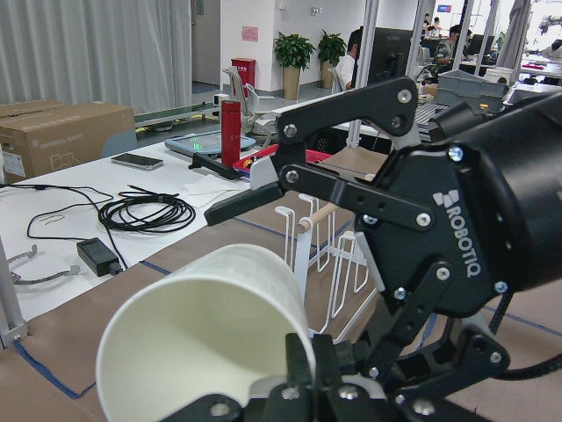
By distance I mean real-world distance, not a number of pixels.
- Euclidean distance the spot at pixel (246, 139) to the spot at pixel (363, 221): 141.4cm
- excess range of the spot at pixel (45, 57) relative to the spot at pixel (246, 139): 177.8cm
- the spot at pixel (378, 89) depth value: 16.4cm
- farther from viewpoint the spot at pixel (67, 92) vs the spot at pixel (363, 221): the spot at pixel (67, 92)
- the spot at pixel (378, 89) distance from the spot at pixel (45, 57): 393.2cm
